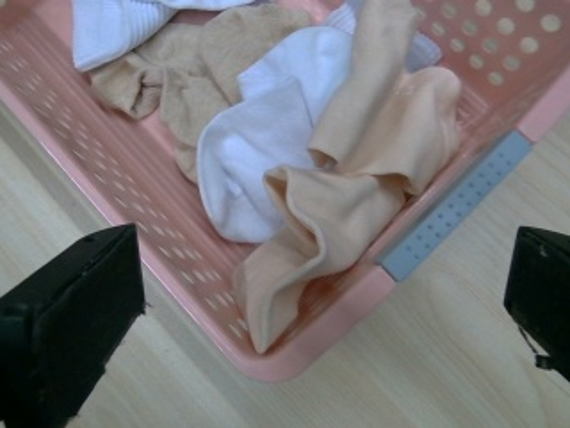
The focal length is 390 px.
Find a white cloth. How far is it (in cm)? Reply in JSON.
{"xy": [255, 136], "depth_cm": 21.6}
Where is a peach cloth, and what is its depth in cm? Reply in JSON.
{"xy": [383, 143], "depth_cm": 19.1}
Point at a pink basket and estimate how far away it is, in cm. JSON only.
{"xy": [528, 49], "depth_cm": 19.5}
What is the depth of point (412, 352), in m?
0.22
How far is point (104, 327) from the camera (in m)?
0.08
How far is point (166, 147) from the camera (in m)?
0.24
